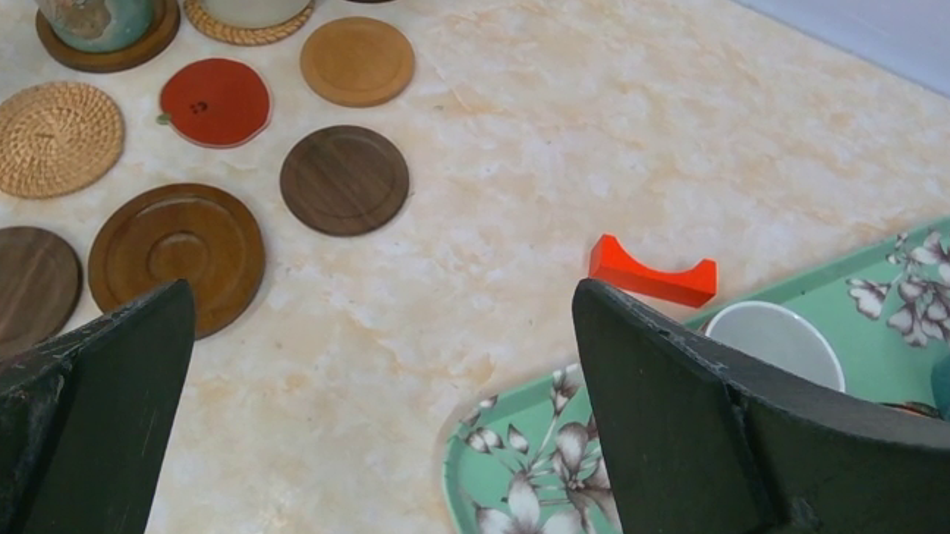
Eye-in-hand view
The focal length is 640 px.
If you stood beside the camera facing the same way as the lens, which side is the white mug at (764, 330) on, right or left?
right
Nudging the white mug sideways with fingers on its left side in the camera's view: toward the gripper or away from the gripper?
away from the gripper
